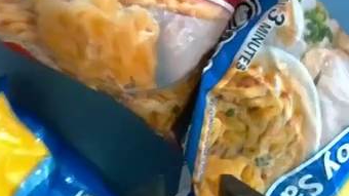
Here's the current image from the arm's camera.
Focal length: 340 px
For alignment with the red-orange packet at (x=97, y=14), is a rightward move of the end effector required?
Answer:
no
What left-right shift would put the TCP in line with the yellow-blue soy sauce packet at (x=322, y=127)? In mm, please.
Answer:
43 millimeters right to line up with the yellow-blue soy sauce packet at (x=322, y=127).
